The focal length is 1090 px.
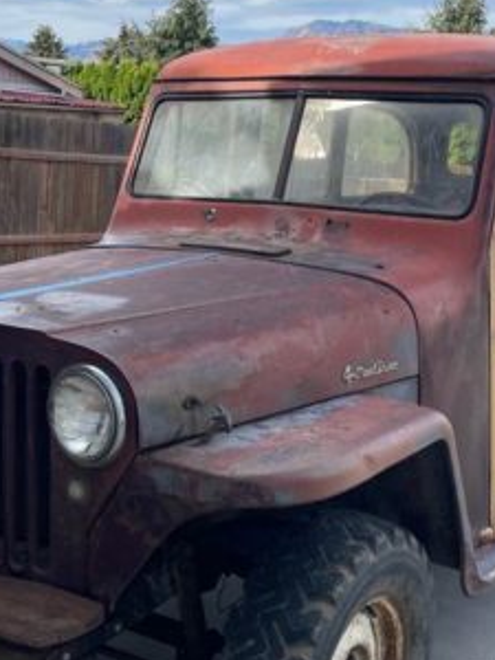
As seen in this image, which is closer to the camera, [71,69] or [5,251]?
[5,251]

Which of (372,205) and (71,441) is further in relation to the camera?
(372,205)

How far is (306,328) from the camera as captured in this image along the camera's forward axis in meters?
2.82

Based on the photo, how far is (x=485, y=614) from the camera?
411 cm

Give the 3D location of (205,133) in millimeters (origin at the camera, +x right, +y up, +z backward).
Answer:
(-152, 720, -3971)

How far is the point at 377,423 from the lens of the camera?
2634mm

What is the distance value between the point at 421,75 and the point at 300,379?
51.0 inches

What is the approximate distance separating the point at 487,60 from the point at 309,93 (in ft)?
1.96

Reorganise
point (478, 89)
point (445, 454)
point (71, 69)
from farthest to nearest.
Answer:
1. point (71, 69)
2. point (478, 89)
3. point (445, 454)

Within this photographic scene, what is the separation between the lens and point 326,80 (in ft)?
12.0

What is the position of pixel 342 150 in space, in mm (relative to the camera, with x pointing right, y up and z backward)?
(317, 601, -3642)

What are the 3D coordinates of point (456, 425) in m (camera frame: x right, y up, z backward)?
(0.63, -0.29, -3.26)

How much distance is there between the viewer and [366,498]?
3002mm

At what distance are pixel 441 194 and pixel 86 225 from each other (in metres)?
10.5

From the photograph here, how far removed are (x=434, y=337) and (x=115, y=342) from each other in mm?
1098

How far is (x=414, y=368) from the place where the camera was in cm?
312

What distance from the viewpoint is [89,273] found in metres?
3.28

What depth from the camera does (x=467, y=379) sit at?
3.29 metres

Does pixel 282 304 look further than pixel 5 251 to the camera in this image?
No

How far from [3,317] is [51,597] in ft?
2.19

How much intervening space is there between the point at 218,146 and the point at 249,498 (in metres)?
1.97

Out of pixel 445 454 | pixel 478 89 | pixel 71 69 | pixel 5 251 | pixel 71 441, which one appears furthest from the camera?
pixel 71 69

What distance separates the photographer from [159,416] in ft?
7.92
